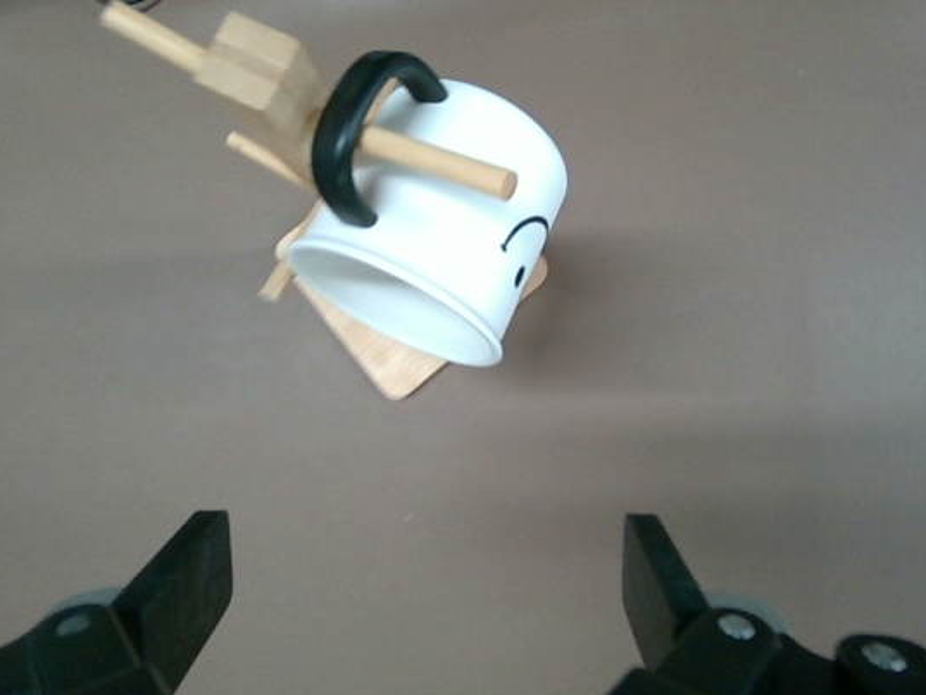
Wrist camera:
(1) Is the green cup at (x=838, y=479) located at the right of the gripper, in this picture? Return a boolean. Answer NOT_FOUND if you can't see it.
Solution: NOT_FOUND
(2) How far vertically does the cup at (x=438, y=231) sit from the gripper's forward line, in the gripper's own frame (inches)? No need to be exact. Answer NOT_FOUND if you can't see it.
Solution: Go 3 in up.
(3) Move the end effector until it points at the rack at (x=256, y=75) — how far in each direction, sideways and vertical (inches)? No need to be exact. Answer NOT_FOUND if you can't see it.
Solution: Move 2 in to the left and 5 in up to align with the rack at (x=256, y=75).
